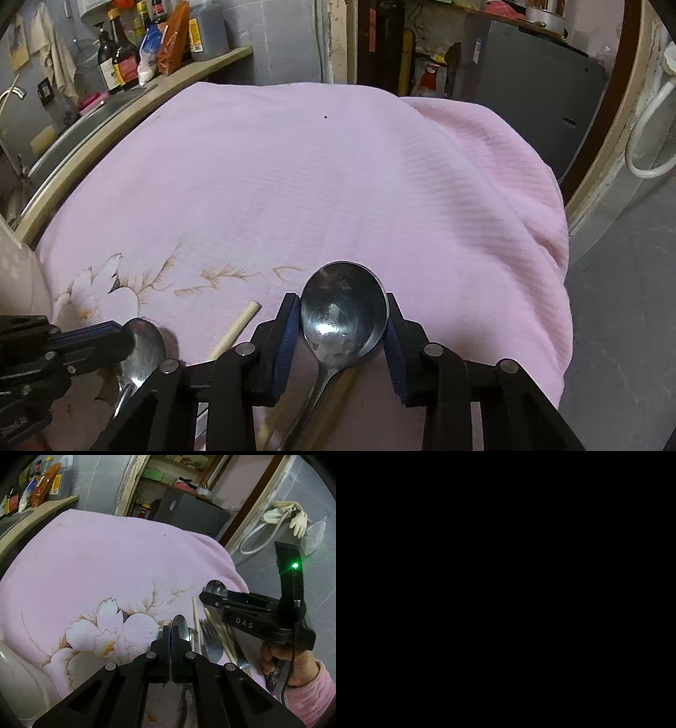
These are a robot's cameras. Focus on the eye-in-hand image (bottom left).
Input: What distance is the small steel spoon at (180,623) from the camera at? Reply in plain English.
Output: The small steel spoon at (180,623) has a depth from the camera of 13.2 cm.
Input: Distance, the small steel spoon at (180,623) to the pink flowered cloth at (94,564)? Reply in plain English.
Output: The straight-line distance between the small steel spoon at (180,623) and the pink flowered cloth at (94,564) is 13.3 cm.
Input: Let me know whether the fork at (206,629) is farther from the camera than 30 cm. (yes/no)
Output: no
